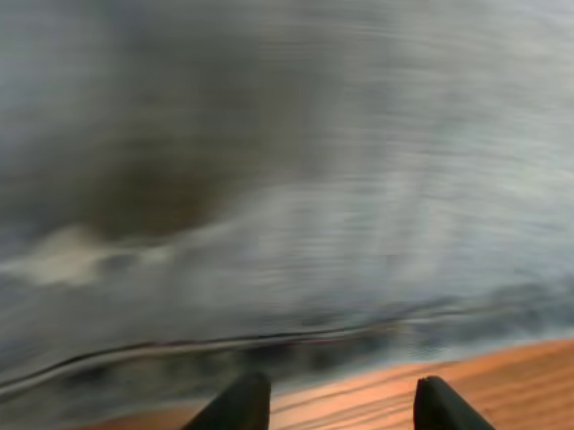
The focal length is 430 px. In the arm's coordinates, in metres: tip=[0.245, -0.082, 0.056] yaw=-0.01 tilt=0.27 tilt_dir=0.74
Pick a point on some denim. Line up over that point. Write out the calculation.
Denim: pixel (312, 191)
Where the gripper would land: (306, 283)
Offset right in the image ≈ 0.002 m
Offset up in the image ≈ 0.034 m
Image right, in the arm's axes = (cos(yaw), sin(yaw)) = (cos(-0.01), sin(-0.01)) = (1.000, -0.010)
Image up, in the arm's axes = (-sin(yaw), cos(yaw)) = (0.010, 1.000)
Move = offset right × image right + offset up × image up = 0.002 × (1.000, -0.010) + 0.034 × (0.010, 1.000) = (0.002, 0.034) m
Target = tip + move = (0.245, -0.082) + (0.002, 0.034) = (0.247, -0.048) m
Distance to move = √(0.002² + 0.034²) = 0.034 m
Lined up to begin with (within 0.02 m)? 0.034 ≥ 0.02, so no
